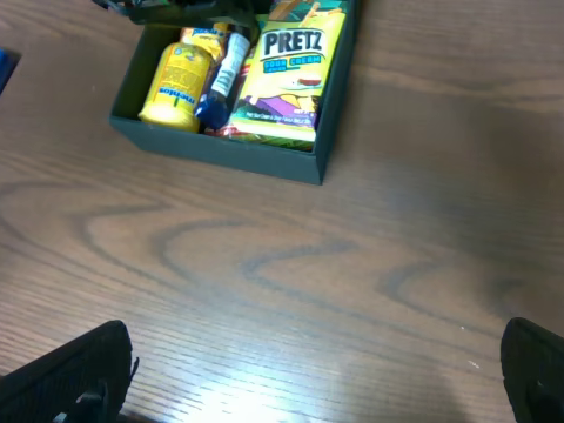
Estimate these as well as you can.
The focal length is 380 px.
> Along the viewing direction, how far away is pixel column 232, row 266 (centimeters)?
38.5 cm
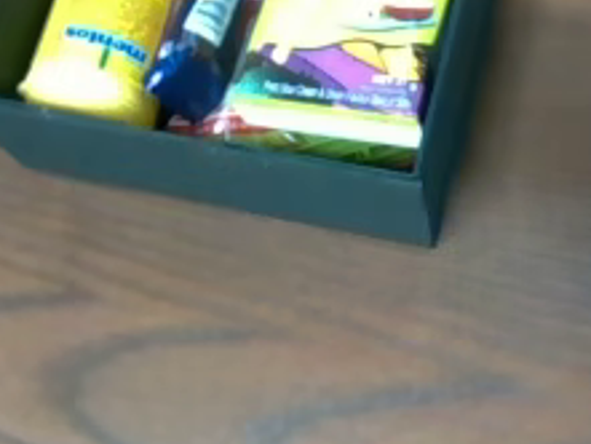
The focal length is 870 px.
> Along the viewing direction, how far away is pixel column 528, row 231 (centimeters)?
38.4 cm
